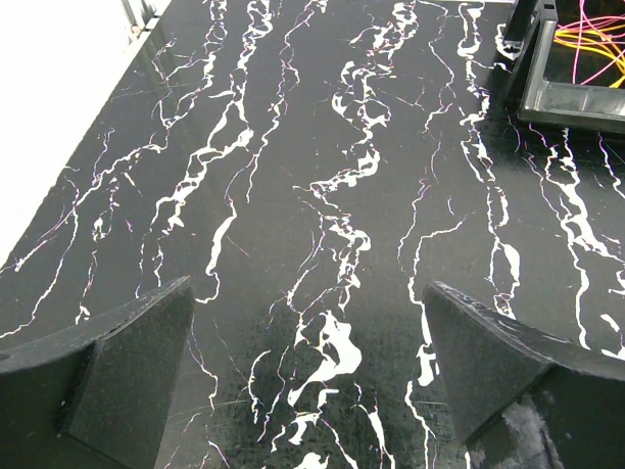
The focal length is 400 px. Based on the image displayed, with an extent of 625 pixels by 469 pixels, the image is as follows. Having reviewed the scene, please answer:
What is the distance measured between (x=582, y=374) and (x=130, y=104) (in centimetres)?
39.6

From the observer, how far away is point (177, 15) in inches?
17.84

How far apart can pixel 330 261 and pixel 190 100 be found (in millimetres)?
212

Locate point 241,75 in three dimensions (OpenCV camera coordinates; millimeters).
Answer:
(-68, -153, 385)

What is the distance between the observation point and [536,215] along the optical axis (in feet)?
0.915

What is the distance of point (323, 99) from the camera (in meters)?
0.360

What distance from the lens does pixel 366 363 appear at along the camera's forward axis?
0.742 ft

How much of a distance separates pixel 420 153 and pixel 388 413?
19.7 cm

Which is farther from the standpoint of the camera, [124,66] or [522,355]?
[124,66]

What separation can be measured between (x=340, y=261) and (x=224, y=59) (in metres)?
0.259

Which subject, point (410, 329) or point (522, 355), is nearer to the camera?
point (522, 355)

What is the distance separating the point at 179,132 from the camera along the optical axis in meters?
0.342

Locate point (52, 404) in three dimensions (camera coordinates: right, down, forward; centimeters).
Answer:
(-4.6, 3.0, 7.0)

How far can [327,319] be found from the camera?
0.794 feet

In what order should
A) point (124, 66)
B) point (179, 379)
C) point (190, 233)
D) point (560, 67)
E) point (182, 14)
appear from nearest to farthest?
point (179, 379)
point (190, 233)
point (560, 67)
point (124, 66)
point (182, 14)

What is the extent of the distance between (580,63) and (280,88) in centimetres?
27.9

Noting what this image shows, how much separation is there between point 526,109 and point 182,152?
0.272 m

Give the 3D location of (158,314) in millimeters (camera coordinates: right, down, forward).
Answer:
(-45, 23, 116)

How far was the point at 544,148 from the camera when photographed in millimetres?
315

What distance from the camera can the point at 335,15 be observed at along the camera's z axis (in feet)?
1.443

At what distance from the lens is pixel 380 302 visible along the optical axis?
24.7cm

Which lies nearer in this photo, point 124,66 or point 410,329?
point 410,329

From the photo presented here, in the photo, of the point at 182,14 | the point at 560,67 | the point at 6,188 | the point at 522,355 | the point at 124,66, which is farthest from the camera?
the point at 182,14
